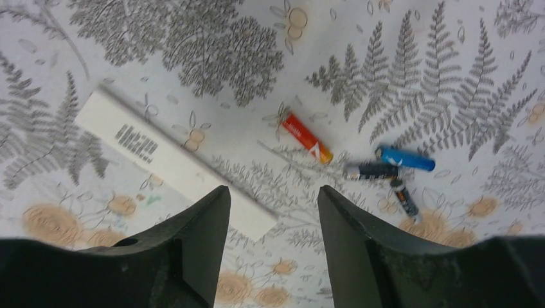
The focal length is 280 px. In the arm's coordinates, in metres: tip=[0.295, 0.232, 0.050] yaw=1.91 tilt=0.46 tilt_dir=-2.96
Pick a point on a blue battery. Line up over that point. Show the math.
Blue battery: at (398, 157)
Going straight down, the gripper lands at: (269, 154)
Offset right in the picture ≈ 0.089 m
Offset up in the picture ≈ -0.002 m
Picture right, in the arm's axes = (cos(yaw), sin(yaw)) = (cos(1.91), sin(1.91)) = (-0.333, 0.943)
Picture up, in the arm's axes = (-sin(yaw), cos(yaw)) = (-0.943, -0.333)
Move = offset right × picture right + offset up × picture up = 0.089 × (-0.333, 0.943) + (-0.002) × (-0.943, -0.333) = (-0.028, 0.085) m
New position = tip + move = (0.295, 0.232) + (-0.028, 0.085) = (0.267, 0.317) m
Distance to move = √((-0.028)² + 0.085²) = 0.089 m
Lined up before moving (within 0.02 m)? 0.089 ≥ 0.02, so no
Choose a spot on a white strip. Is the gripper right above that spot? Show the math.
White strip: at (105, 118)
Going straight down, the gripper lands at: (269, 154)
Offset right in the picture ≈ -0.102 m
Offset up in the picture ≈ 0.031 m
Picture right, in the arm's axes = (cos(yaw), sin(yaw)) = (cos(1.91), sin(1.91)) = (-0.333, 0.943)
Picture up, in the arm's axes = (-sin(yaw), cos(yaw)) = (-0.943, -0.333)
Move = offset right × picture right + offset up × picture up = -0.102 × (-0.333, 0.943) + 0.031 × (-0.943, -0.333) = (0.005, -0.107) m
New position = tip + move = (0.295, 0.232) + (0.005, -0.107) = (0.300, 0.125) m
Distance to move = √(0.005² + (-0.107)²) = 0.107 m
Lined up (within 0.02 m)? 0.107 ≥ 0.02, so no
